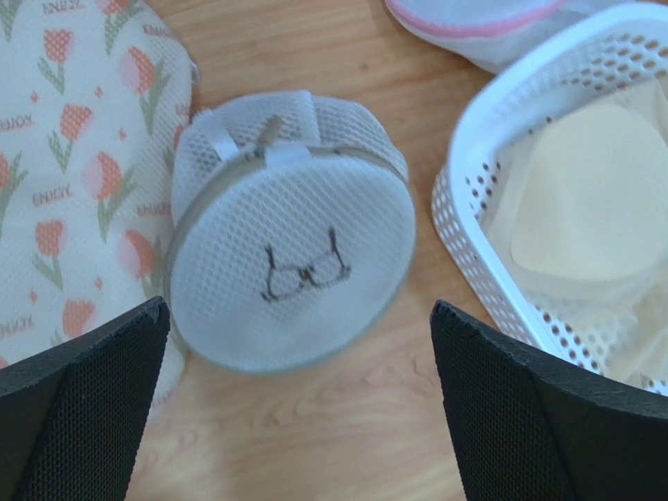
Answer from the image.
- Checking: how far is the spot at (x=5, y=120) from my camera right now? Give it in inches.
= 10.0
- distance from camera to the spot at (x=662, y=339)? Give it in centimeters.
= 37.7
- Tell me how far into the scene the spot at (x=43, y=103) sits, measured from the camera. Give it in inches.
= 10.2
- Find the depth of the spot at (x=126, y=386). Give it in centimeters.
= 11.1
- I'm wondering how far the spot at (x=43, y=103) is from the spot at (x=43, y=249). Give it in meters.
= 0.090
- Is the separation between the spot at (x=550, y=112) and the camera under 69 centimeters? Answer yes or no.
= Yes.
